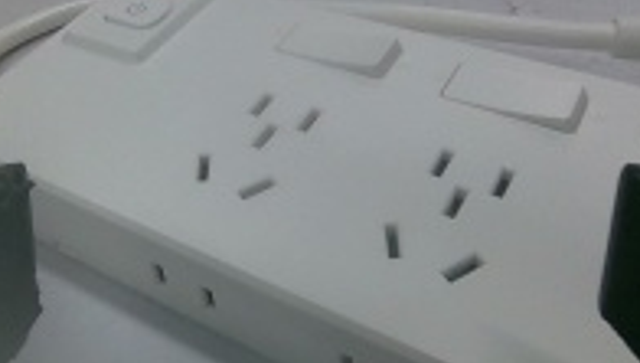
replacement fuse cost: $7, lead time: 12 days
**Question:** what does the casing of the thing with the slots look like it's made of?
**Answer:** It looks like smooth, hard plastic.

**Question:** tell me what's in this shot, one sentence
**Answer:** A close-up of a white power strip with outlet slots on its top and side, rocker switches along the top, and dark gripper fingers at the left and right edges.

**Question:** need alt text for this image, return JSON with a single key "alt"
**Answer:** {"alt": "White power strip with outlet slots and switches, seen between two dark gripper fingers"}

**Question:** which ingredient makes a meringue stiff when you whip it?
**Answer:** Egg whites

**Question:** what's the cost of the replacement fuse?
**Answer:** $7

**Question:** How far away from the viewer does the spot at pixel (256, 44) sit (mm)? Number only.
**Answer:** 180

